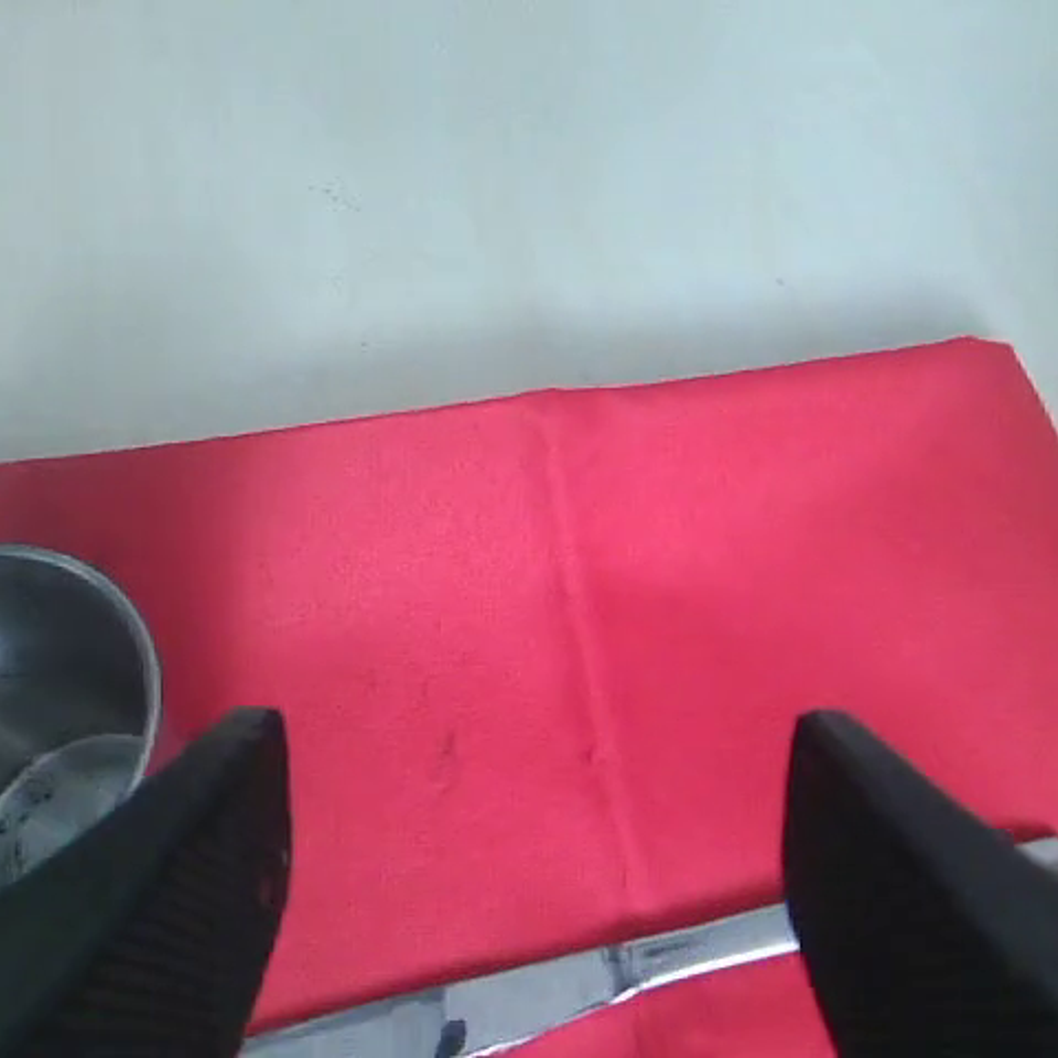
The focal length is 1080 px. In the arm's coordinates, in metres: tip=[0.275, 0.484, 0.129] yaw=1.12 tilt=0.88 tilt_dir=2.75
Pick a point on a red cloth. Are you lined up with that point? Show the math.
Red cloth: at (541, 622)
Spot straight below the gripper: (568, 954)
Gap right in the image ≈ -0.007 m
Gap up in the image ≈ 0.081 m
Image right, in the arm's axes = (cos(yaw), sin(yaw)) = (cos(1.12), sin(1.12)) = (0.436, 0.900)
Image up, in the arm's axes = (-sin(yaw), cos(yaw)) = (-0.900, 0.436)
Move = gap right · image right + gap up · image up = -0.007 · (0.436, 0.900) + 0.081 · (-0.900, 0.436) = (-0.076, 0.029) m
Goal = tip + move = (0.275, 0.484) + (-0.076, 0.029) = (0.199, 0.513) m
Distance to move = √((-0.076)² + 0.029²) = 0.081 m
Lined up (within 0.02 m)? 0.081 ≥ 0.02, so no
